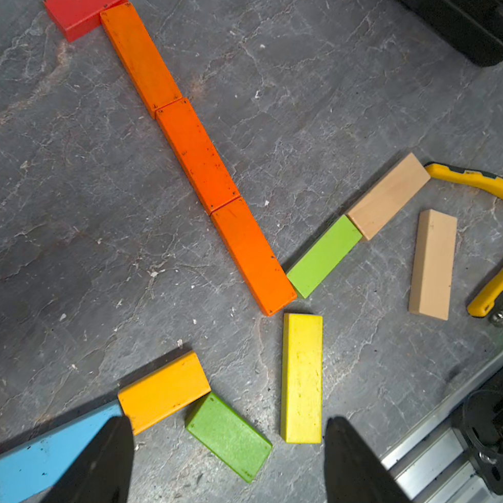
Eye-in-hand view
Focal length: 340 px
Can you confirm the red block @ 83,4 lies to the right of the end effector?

no

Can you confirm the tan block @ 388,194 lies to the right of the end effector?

yes

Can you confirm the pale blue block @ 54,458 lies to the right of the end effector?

no

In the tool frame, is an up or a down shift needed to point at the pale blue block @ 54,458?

In the gripper frame, the vertical direction toward the pale blue block @ 54,458 is down.

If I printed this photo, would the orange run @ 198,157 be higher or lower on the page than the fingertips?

The orange run @ 198,157 is higher in the photo.

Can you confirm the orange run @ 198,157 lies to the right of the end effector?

no

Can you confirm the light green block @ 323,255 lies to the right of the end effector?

yes

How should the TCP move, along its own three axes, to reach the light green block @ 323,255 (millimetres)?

It's 82 mm to the right, 49 mm down and 188 mm forward in the gripper's frame.

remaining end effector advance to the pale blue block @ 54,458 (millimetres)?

78 mm ahead.

